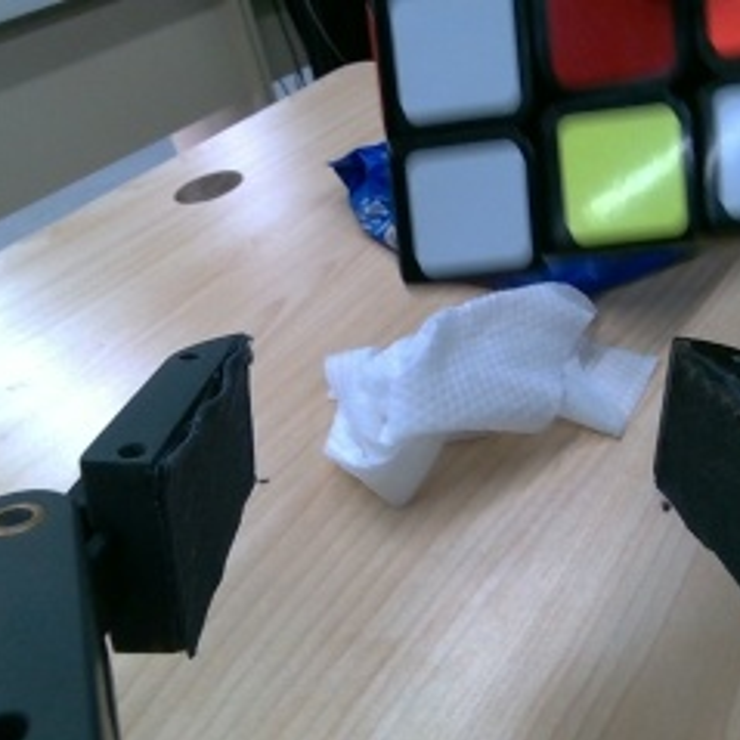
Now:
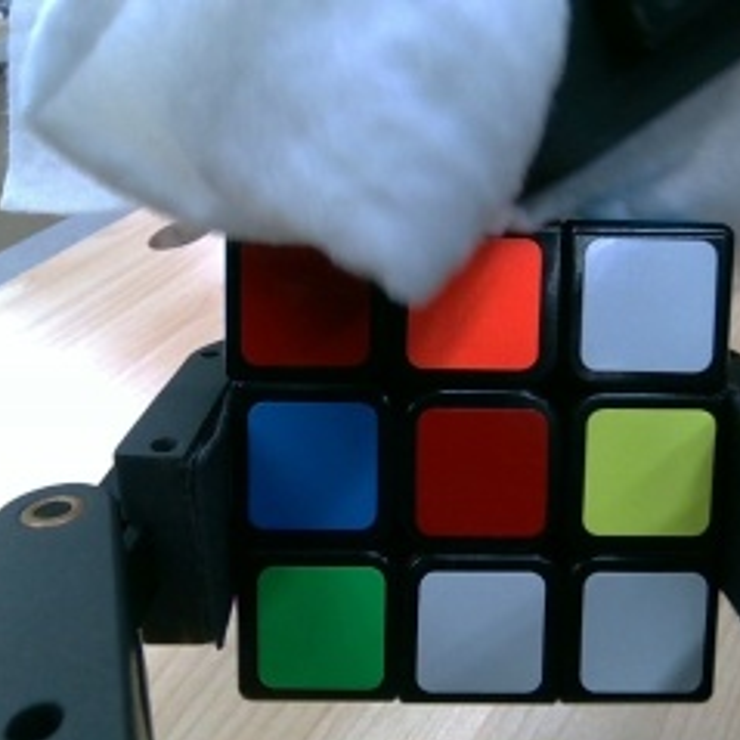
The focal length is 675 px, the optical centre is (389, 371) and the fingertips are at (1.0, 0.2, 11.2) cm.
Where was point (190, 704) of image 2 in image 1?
[255, 633]
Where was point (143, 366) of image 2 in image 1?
[175, 319]
